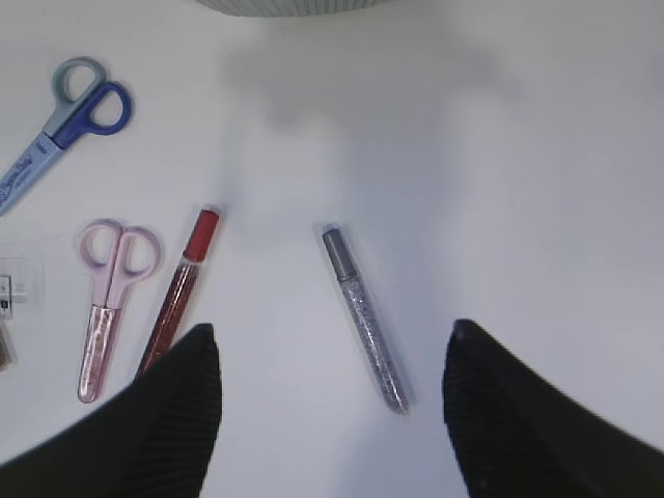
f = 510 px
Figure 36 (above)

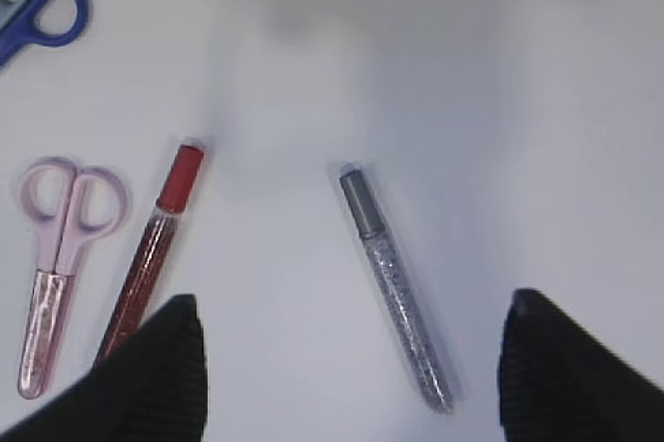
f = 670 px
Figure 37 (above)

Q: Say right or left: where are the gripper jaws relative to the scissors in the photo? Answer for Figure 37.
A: right
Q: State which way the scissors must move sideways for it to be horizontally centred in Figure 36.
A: right
